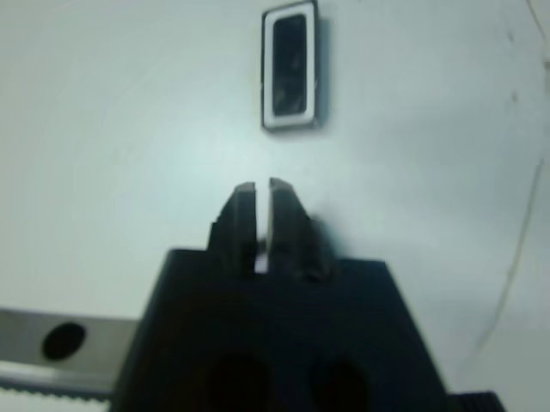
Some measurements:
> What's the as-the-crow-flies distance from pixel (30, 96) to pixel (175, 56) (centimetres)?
The distance separating pixel (30, 96) and pixel (175, 56) is roughly 26.3 centimeters.
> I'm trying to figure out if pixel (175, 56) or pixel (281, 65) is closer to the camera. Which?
In the comparison between pixel (175, 56) and pixel (281, 65), the closer to the camera is pixel (281, 65).
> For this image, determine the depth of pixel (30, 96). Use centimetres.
Pixel (30, 96) sits 36.8 centimeters from the camera.
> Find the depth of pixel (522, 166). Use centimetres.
The scene depth at pixel (522, 166) is 17.1 centimeters.
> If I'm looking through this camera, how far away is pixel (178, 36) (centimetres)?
Pixel (178, 36) is at a depth of 28.5 centimeters.
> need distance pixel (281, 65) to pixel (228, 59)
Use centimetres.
Straight-line distance, pixel (281, 65) to pixel (228, 59): 7.4 centimeters.
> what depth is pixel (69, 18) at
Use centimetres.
The z-distance from the camera to pixel (69, 18) is 35.1 centimeters.
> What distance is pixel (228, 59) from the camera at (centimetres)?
Relative to the camera, pixel (228, 59) sits at a depth of 25.6 centimeters.
